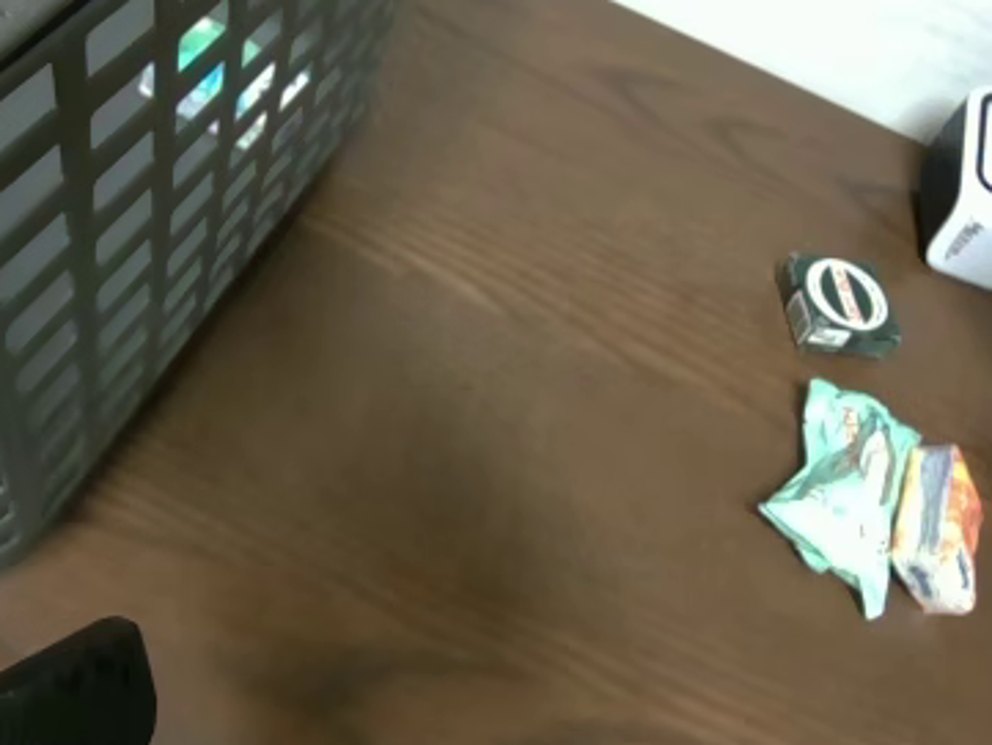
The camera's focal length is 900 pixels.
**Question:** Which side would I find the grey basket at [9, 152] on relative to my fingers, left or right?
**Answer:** Left.

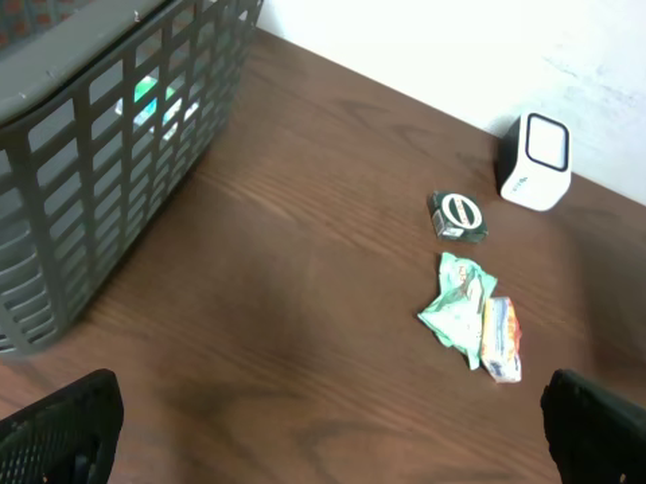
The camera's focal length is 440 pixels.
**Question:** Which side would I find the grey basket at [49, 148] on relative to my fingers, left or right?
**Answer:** Left.

